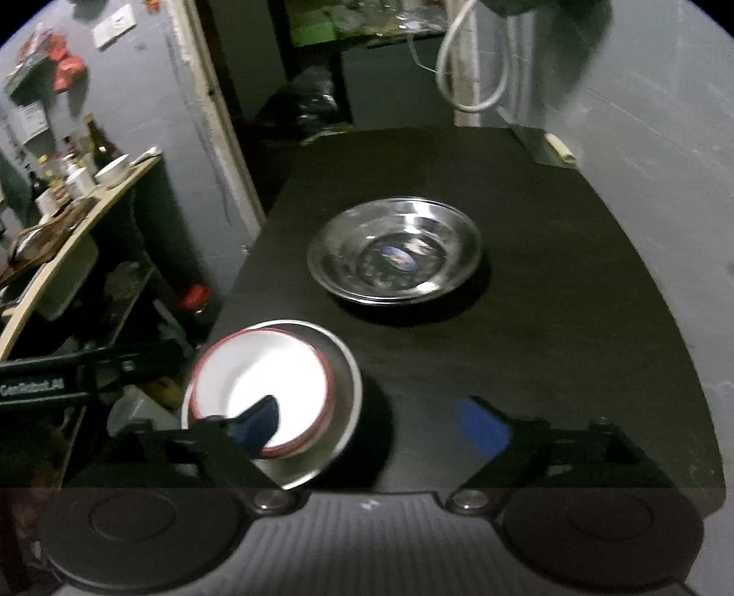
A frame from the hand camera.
(1) Work out which of the spot at (x=173, y=109) and the spot at (x=318, y=55) is closer to the camera.
Solution: spot at (x=173, y=109)
(2) How far away from the viewer does the spot at (x=418, y=356) sit (centimetres)?
Solution: 27.4
(3) distance the spot at (x=147, y=403) and the spot at (x=318, y=55)
Answer in centimetres.
Solution: 194.9
(4) What's the front-to-back distance from the spot at (x=198, y=405) to the spot at (x=147, y=403), relative to the camera (centimetres)?
Solution: 68.9
(5) Compute the depth of the spot at (x=134, y=293) in camera coordinates. Answer in centimetres.
Solution: 98.7
(6) Now find how far the spot at (x=198, y=405) is from the spot at (x=134, y=293). Answer in centimetres.
Solution: 110.1
